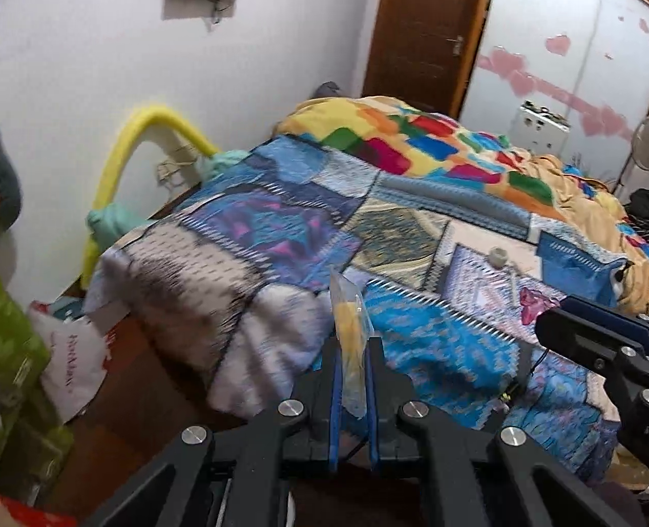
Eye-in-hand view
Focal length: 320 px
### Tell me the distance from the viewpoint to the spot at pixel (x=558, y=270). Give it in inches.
21.0 inches

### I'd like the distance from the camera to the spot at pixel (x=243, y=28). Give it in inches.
45.3 inches

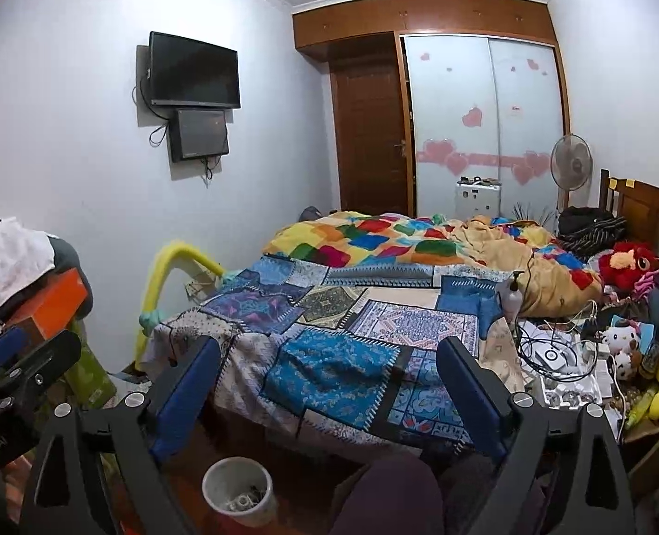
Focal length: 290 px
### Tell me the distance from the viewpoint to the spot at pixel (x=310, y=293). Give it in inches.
35.5 inches

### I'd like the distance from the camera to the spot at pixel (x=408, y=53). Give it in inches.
76.1 inches

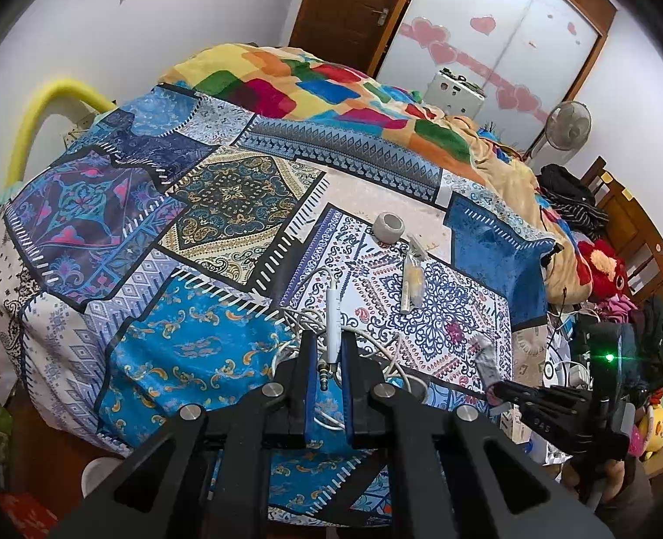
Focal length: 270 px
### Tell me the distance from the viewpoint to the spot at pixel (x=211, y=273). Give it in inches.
9.7 inches

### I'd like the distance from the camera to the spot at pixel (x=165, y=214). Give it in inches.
10.6 inches

